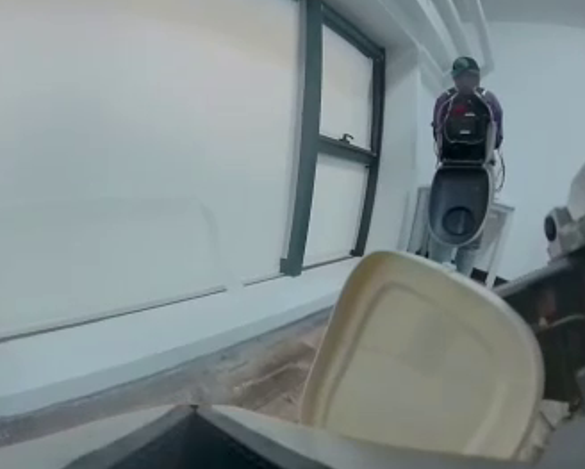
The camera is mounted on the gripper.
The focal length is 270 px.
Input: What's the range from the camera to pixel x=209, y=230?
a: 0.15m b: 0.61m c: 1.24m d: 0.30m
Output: c
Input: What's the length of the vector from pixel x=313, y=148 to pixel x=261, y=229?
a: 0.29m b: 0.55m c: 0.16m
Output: b
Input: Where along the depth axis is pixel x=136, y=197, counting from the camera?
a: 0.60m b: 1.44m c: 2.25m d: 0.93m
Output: d
